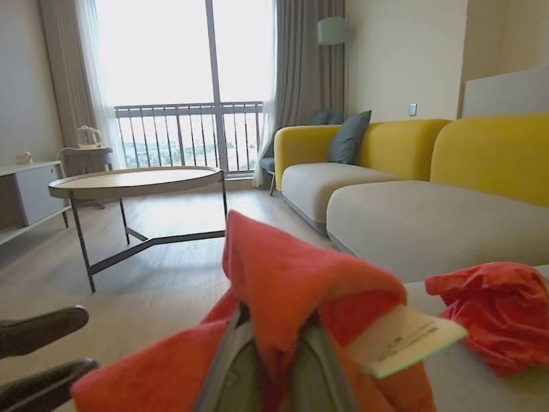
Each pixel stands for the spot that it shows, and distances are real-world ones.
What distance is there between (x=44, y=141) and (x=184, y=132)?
132.7cm

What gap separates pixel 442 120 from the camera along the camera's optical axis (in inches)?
76.02

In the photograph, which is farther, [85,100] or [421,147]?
[85,100]

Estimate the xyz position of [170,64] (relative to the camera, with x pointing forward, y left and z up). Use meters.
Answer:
(3.591, 1.085, 1.474)

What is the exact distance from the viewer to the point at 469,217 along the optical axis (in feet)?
3.369

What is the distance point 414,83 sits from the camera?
8.365 feet

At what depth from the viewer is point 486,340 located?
0.350 meters

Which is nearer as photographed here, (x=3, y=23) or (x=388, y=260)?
(x=388, y=260)

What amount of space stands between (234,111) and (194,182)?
8.239 ft

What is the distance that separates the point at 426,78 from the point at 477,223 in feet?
5.833

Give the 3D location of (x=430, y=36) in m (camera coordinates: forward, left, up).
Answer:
(2.331, -1.052, 1.144)

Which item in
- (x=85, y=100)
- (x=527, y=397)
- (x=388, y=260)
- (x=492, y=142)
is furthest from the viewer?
(x=85, y=100)

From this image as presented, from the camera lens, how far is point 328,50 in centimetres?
366.6

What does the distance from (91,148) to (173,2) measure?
1.732 metres

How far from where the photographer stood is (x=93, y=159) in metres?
3.155

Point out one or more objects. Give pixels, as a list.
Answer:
- round coffee table (137, 179)

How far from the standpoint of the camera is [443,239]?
911 mm

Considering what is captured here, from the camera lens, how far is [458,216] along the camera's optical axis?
105.2 centimetres
